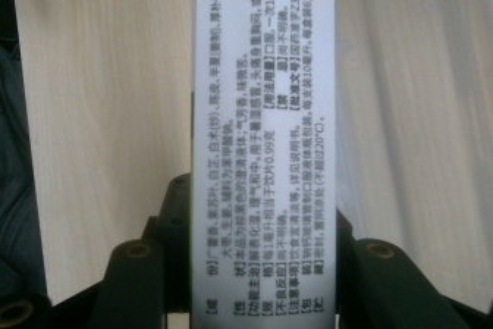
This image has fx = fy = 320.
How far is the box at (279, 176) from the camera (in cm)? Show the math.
Actual span ~ 3.2 cm
Edges: (192, 176), (335, 176)
Span in the image = 335 - 192 = 143 px
Distance = focal length * actual span / span in the image = 320 * 3.2 / 143 = 7.2 cm
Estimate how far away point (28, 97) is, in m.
0.27
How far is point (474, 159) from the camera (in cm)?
28.3
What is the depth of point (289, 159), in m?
0.07
